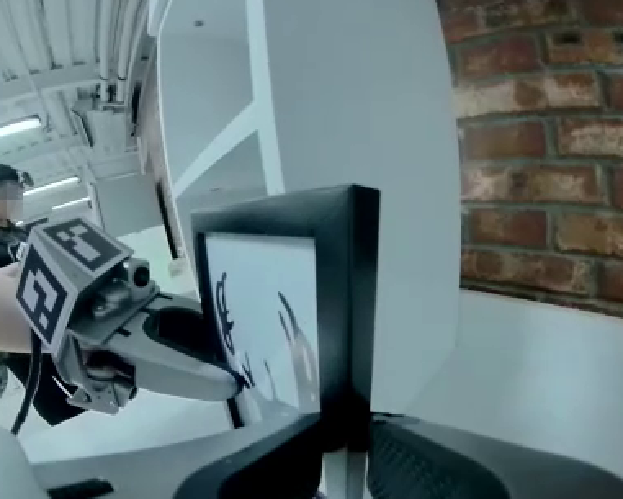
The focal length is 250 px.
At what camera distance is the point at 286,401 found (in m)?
0.122

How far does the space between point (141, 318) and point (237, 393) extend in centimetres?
9.4

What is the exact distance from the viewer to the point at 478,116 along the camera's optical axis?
0.921 feet

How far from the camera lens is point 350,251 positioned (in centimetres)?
8.7

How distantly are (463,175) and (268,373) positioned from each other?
354mm

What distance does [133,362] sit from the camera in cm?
13.6

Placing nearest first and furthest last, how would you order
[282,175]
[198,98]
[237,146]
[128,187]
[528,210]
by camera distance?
1. [282,175]
2. [237,146]
3. [528,210]
4. [198,98]
5. [128,187]

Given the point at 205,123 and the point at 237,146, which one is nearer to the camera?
the point at 237,146

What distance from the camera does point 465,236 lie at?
32.9 centimetres

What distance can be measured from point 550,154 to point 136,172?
3430mm

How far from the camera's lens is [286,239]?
111 millimetres

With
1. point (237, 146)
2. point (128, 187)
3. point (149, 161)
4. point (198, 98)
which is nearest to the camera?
point (237, 146)

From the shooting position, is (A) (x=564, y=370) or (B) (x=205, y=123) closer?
(A) (x=564, y=370)

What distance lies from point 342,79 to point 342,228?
0.099 meters

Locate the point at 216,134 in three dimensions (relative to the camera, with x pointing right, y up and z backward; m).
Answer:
(-0.137, 0.167, -0.345)

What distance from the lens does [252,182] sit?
314 millimetres

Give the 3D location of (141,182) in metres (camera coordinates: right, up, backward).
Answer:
(-1.496, 0.627, -2.012)

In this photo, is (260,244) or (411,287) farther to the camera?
(411,287)

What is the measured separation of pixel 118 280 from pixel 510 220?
17.20 inches

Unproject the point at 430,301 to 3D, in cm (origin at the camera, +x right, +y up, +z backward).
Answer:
(11.0, -4.6, -20.8)

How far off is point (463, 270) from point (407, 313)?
0.723ft

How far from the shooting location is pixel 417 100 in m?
0.182

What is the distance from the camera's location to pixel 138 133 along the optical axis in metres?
2.657
